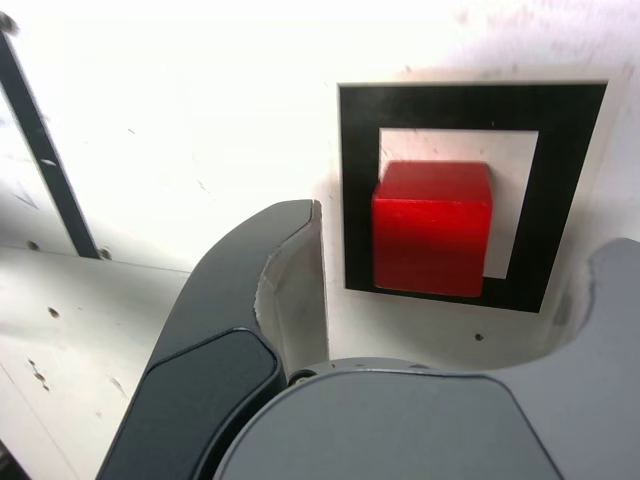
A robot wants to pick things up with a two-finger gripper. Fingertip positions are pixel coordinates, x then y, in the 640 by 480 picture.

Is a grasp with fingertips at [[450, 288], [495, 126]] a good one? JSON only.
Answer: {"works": true}

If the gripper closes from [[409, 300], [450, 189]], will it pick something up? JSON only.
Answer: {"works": false, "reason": "finger_hits_object"}

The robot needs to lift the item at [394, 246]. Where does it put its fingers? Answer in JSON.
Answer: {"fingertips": [[357, 208], [510, 218]]}

